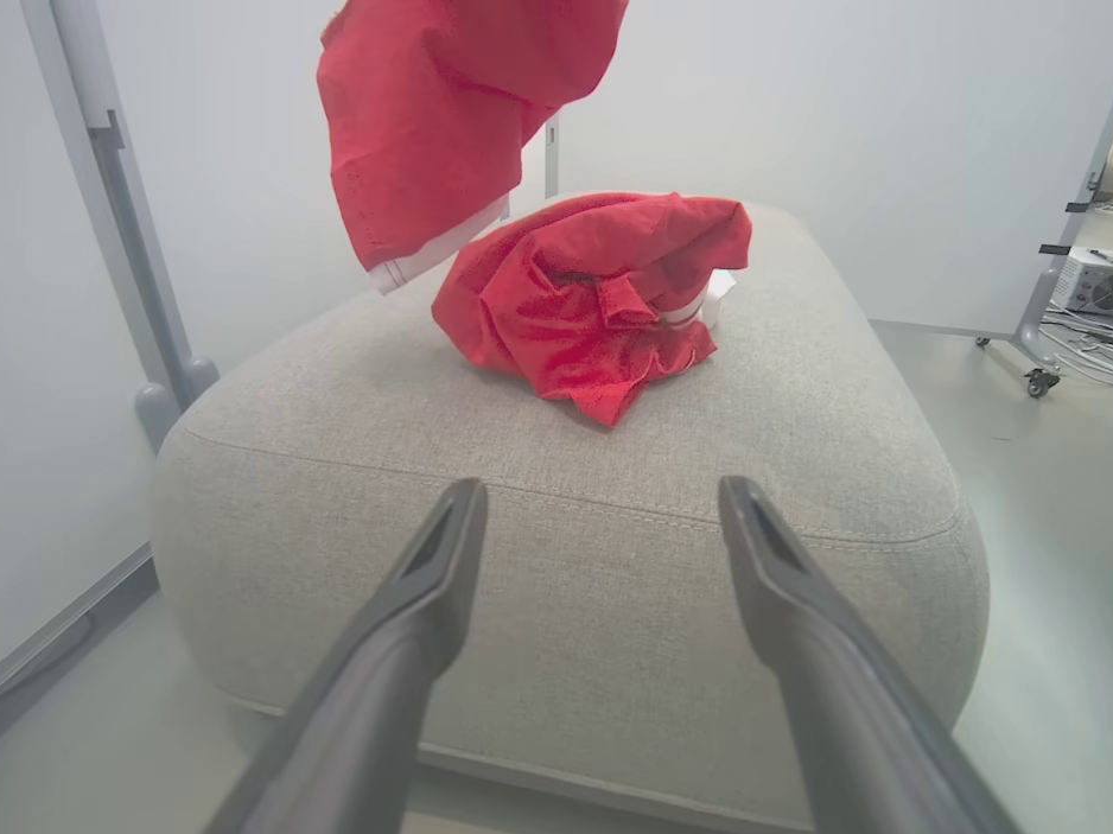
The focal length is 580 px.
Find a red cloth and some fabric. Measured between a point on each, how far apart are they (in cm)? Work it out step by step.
Red cloth: pixel (560, 286), depth ≈ 35.1 cm
Fabric: pixel (608, 695), depth ≈ 35.6 cm
Difference in the image plane ≈ 25.2 cm
Depth difference = 35.6 - 35.1 = 0.5 cm
Straight-line distance = √(difference in the image plane² + depth difference²) = √(25.2² + 0.5²) = 25.2 cm
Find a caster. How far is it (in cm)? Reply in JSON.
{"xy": [1041, 381], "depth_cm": 128.7}
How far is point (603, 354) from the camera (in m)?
0.371
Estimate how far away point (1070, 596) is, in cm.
76.1
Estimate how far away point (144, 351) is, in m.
0.617
